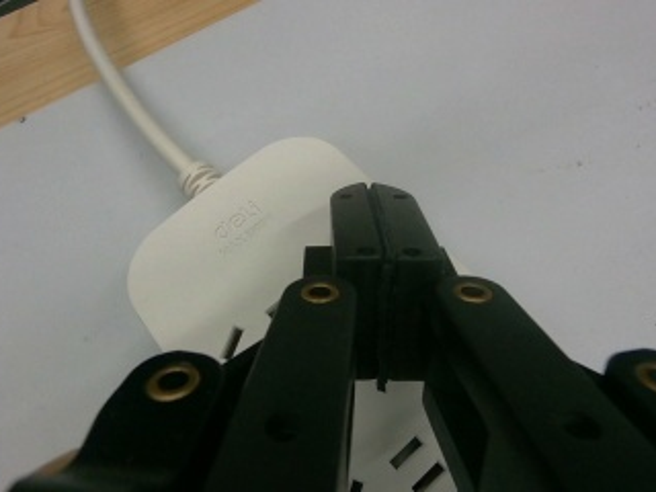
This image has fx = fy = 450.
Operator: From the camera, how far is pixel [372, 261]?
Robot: Approximately 81 millimetres.
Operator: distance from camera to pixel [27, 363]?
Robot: Approximately 142 millimetres.
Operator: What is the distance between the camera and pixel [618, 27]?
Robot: Approximately 169 millimetres.
